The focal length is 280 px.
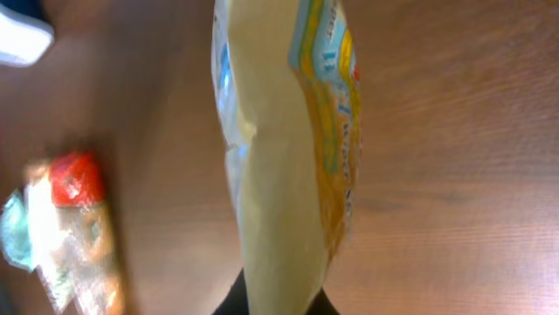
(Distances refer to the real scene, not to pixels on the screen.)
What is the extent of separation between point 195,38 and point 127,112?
0.133 meters

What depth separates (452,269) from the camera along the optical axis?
0.658 ft

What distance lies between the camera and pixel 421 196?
0.660 ft

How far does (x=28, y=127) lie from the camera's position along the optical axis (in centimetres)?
45.8

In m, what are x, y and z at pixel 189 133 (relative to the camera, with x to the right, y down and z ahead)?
(-0.092, -0.024, 0.296)

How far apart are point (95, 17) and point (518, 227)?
1.477 ft

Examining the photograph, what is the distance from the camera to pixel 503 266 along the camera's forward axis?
186 millimetres

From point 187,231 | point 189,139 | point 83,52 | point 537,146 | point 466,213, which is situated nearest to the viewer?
point 537,146

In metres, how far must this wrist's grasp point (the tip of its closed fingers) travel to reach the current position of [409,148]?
0.146

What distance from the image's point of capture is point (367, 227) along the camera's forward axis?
8.81 inches

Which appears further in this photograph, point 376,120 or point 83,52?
point 83,52

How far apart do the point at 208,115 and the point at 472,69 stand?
0.217 metres

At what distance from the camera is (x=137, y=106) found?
1.070ft

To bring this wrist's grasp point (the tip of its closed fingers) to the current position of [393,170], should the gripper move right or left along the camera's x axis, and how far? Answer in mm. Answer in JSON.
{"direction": "right", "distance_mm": 85}

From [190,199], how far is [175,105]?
0.103m

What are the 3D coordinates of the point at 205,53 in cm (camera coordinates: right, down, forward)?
(-6.8, -9.7, 26.8)

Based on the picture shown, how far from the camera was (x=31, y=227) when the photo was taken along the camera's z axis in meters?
0.401

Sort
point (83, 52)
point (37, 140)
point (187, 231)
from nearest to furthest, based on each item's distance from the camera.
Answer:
1. point (187, 231)
2. point (83, 52)
3. point (37, 140)

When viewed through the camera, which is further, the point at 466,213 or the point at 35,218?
the point at 35,218

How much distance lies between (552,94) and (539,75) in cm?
1.3

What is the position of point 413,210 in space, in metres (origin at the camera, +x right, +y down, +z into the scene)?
(0.099, 0.039, 0.205)

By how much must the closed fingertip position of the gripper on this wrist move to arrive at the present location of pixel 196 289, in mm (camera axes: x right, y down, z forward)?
(-95, 123, 241)

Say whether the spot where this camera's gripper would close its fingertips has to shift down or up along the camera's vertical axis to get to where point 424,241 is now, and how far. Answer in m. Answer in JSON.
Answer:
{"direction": "down", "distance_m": 0.027}

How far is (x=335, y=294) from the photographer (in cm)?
24.8

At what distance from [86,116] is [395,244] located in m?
0.401

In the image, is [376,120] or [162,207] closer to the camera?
[376,120]

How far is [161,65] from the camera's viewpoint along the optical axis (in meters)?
0.297
